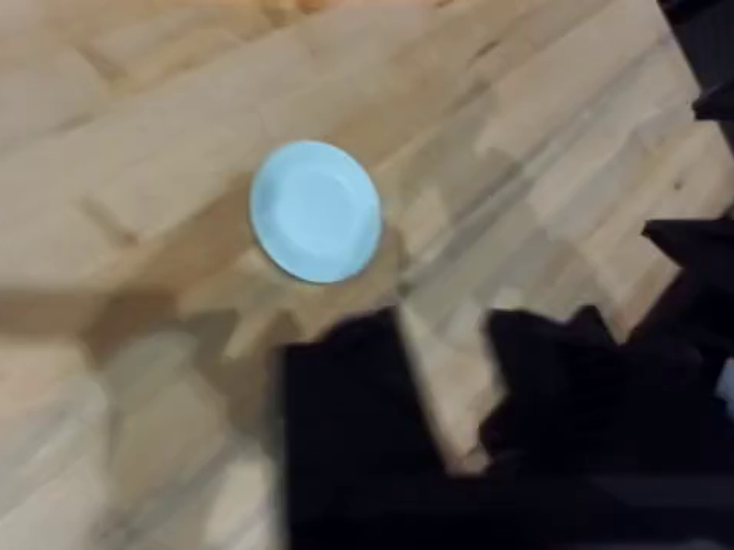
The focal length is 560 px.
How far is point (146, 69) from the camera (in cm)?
39.7
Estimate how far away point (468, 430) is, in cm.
48.7
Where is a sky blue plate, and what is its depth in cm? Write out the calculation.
Position in the image: (314, 193)
Edge pixels: (315, 142), (315, 281)
Size in the image = 281 - 142 = 139 px
Physical size ~ 11.2 cm
Distance = focal length * physical size / size in the image = 560 * 11.2 / 139 = 45.1 cm
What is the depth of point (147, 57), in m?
0.399
